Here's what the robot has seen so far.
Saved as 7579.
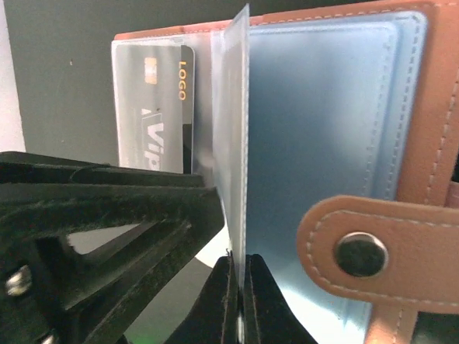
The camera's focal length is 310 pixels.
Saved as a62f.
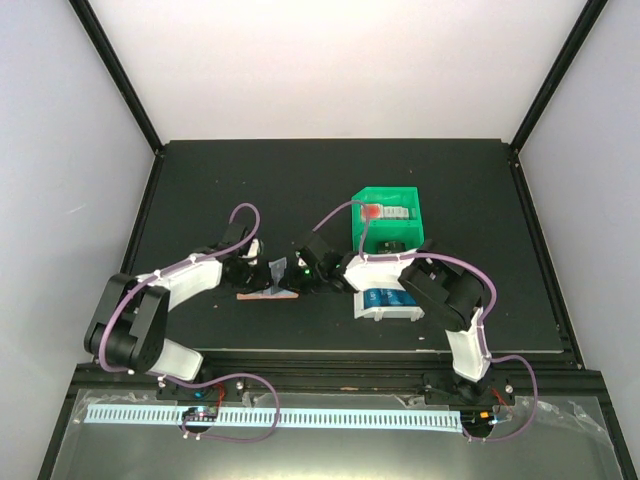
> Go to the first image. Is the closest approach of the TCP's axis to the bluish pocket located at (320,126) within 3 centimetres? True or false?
false
